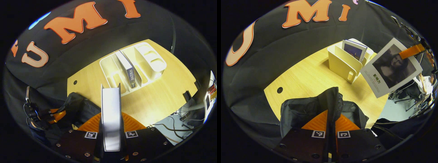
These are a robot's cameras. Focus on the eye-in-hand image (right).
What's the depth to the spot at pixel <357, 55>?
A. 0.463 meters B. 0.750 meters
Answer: A. 0.463 meters
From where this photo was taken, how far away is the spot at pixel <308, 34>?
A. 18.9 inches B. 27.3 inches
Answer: A. 18.9 inches
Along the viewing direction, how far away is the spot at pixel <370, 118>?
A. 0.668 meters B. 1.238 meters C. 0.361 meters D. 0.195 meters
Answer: C. 0.361 meters
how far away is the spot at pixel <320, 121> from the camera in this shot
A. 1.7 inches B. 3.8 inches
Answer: B. 3.8 inches
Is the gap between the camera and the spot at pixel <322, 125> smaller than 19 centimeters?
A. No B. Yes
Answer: B. Yes
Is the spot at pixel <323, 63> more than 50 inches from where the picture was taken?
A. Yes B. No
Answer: B. No
